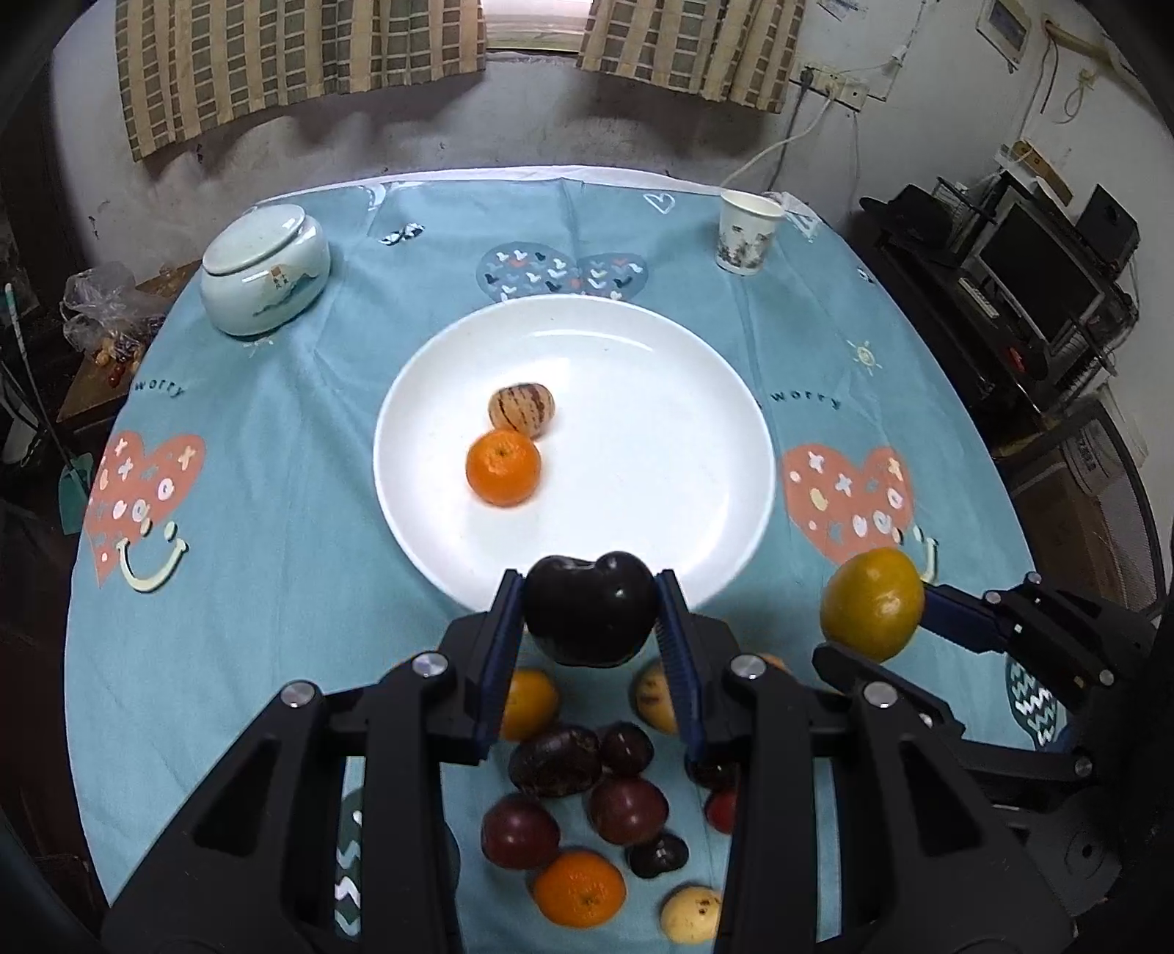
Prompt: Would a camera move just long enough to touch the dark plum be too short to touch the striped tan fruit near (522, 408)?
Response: Yes

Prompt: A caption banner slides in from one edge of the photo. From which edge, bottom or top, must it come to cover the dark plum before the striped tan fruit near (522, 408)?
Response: Bottom

